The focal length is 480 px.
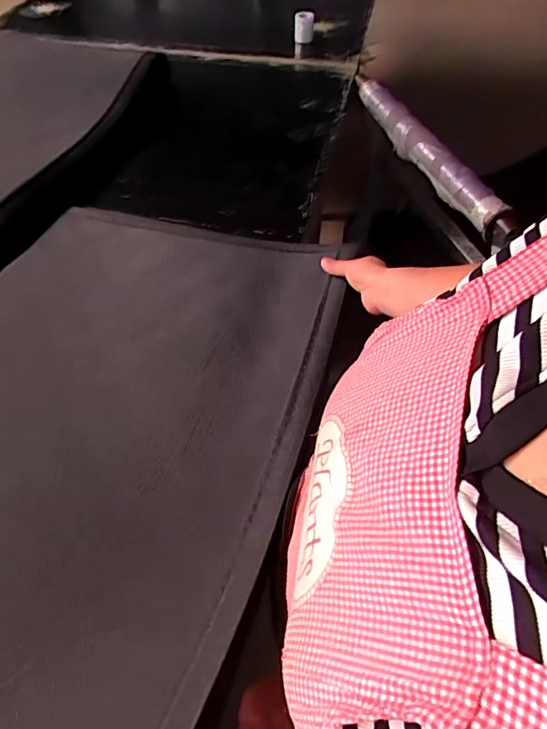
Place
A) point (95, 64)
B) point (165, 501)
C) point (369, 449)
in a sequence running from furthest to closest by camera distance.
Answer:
point (95, 64) > point (165, 501) > point (369, 449)

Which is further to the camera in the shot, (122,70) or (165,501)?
(122,70)

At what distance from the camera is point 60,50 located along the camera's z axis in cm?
121.9

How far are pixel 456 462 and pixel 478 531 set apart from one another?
37mm

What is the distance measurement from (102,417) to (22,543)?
0.16 metres

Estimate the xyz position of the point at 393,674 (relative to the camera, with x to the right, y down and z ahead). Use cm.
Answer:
(5.6, 14.4, 22.3)

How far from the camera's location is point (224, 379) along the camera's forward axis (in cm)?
63.1

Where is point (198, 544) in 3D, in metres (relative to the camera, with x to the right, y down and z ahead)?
(-0.075, 0.179, 0.478)

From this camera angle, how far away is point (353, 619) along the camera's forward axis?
25.9 centimetres

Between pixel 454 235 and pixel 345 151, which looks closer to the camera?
pixel 454 235

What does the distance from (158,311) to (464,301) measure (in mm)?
511

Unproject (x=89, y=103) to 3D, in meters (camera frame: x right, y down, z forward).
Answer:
(-0.545, -0.771, 1.418)

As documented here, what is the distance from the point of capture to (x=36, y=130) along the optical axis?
122.8cm

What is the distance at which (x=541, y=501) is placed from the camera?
20.4cm

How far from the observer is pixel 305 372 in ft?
2.03

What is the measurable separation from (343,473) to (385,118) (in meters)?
1.09

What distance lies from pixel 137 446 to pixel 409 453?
0.39m

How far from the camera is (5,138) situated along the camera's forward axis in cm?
119.5

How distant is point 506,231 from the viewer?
0.91 m

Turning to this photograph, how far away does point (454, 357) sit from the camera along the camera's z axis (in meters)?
0.29

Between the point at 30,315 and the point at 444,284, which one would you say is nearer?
the point at 444,284

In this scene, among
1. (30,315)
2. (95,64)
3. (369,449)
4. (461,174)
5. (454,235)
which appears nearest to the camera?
(369,449)

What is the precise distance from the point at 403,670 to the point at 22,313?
2.161ft
